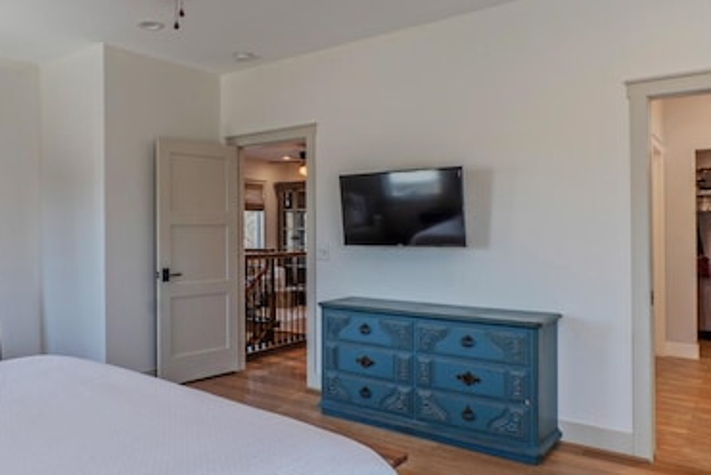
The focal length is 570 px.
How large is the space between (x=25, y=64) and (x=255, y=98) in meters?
1.93

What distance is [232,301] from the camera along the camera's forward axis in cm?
512

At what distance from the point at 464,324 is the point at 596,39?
1.82 metres

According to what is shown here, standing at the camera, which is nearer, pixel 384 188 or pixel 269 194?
pixel 384 188

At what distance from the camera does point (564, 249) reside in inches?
145

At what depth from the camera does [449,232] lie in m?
3.89

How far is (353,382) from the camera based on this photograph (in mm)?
3969

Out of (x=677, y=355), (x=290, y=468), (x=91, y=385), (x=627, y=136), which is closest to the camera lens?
(x=290, y=468)

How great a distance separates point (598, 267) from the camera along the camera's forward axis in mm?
3564

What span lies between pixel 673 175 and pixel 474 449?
434 cm

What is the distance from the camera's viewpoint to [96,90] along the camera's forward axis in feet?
13.8

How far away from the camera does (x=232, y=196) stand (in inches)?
201

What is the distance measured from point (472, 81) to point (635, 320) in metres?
1.78

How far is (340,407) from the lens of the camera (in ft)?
13.2

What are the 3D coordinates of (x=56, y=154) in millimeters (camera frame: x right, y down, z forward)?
(-2471, -690, 4452)

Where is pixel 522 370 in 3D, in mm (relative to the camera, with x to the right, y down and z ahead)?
(910, 750, 3358)

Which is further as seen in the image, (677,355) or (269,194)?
(269,194)

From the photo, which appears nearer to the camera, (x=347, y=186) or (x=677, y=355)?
(x=347, y=186)

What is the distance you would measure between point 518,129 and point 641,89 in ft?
2.21

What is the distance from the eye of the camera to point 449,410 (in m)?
3.58

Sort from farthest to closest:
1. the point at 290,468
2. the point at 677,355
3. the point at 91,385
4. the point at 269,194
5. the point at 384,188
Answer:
1. the point at 269,194
2. the point at 677,355
3. the point at 384,188
4. the point at 91,385
5. the point at 290,468

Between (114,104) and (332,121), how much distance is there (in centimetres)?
170

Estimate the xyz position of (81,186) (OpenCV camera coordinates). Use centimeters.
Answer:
(-217, -40, 429)
